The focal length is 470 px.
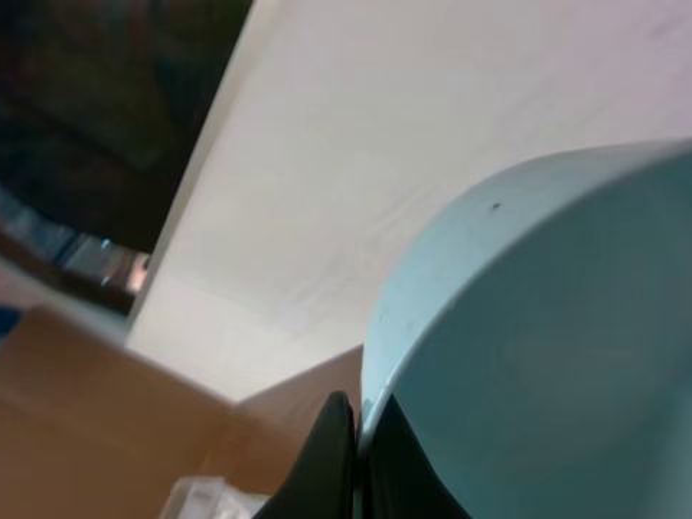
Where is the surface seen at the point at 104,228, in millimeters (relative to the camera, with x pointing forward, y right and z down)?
(1406, -726, -93)

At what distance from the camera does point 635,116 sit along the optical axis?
1.131 feet

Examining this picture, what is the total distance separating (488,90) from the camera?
370 millimetres

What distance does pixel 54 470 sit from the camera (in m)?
1.113

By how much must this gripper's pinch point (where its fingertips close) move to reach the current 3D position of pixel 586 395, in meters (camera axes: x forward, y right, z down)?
(0.051, 0.075, 0.008)

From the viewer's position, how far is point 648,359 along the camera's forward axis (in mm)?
143

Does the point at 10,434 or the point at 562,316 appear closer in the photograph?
the point at 562,316

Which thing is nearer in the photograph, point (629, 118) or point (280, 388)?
point (629, 118)

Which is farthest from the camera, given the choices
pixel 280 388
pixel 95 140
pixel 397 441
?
pixel 95 140

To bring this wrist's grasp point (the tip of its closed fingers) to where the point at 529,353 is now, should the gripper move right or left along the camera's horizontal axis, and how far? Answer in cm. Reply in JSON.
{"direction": "right", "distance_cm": 5.4}

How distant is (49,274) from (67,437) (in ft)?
1.345

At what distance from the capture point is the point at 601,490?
14.1cm

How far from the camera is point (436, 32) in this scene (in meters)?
0.350

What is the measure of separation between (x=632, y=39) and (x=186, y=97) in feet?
5.421

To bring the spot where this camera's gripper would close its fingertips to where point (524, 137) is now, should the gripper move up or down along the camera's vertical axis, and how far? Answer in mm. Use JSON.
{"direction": "up", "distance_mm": 137}

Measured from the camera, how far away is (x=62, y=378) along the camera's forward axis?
46.68 inches

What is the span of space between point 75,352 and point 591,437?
1.342 m

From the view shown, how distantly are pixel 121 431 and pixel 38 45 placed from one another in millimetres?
1247

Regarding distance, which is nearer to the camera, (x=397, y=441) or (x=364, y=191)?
(x=397, y=441)

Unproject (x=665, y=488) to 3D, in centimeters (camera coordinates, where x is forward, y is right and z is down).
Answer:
(13.7, 9.5, 6.8)

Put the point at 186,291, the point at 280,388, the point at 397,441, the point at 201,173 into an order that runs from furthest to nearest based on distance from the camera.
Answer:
the point at 280,388 > the point at 186,291 > the point at 201,173 > the point at 397,441

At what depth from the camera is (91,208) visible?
141.1 cm

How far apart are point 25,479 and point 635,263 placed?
53.29 inches

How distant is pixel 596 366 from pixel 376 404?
9.8 centimetres

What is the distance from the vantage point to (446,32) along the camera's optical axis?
0.348 m

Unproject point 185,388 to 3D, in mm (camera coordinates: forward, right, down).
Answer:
(1333, -457, 367)

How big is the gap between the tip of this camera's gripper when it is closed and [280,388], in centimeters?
101.8
